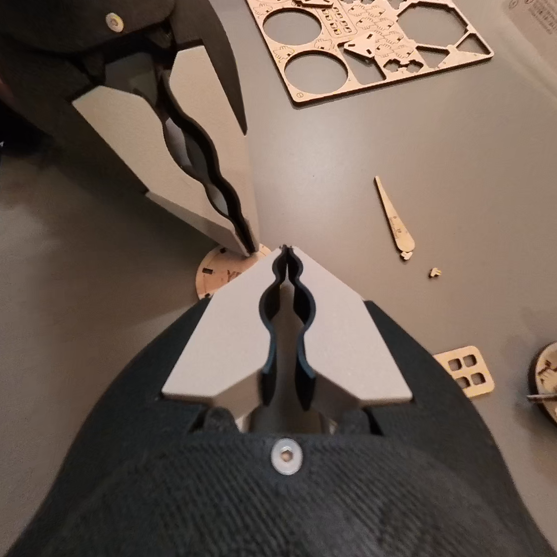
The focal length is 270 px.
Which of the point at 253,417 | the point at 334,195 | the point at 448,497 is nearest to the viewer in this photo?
the point at 448,497

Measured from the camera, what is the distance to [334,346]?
7.7 cm

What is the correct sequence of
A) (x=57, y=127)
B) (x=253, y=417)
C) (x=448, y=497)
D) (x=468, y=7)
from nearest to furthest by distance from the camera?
(x=448, y=497)
(x=57, y=127)
(x=253, y=417)
(x=468, y=7)

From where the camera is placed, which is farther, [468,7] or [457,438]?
[468,7]

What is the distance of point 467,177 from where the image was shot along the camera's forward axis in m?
0.19

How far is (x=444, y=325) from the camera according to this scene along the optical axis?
15.7 cm

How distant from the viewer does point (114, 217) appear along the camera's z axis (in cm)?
18.3

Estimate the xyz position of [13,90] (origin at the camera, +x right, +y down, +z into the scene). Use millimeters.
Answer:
(-95, -68, 99)

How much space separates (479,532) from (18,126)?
0.32 meters

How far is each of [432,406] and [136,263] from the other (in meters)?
0.17

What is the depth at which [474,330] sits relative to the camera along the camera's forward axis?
0.15m

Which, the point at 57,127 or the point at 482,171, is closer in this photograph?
the point at 57,127

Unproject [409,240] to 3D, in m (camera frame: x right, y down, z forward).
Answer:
(0.086, -0.025, 0.171)

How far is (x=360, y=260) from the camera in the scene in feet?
0.56

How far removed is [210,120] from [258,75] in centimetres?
13.2

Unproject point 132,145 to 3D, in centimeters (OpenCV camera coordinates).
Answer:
(-6.4, -5.9, 11.8)

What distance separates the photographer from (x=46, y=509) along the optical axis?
0.160 ft

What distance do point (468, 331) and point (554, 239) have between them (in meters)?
0.09

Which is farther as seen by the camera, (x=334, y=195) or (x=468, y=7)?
(x=468, y=7)

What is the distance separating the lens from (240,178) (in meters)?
0.14

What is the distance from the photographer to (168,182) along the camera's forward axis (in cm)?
12.8

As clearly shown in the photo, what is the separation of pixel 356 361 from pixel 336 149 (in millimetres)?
175

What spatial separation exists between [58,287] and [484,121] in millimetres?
327
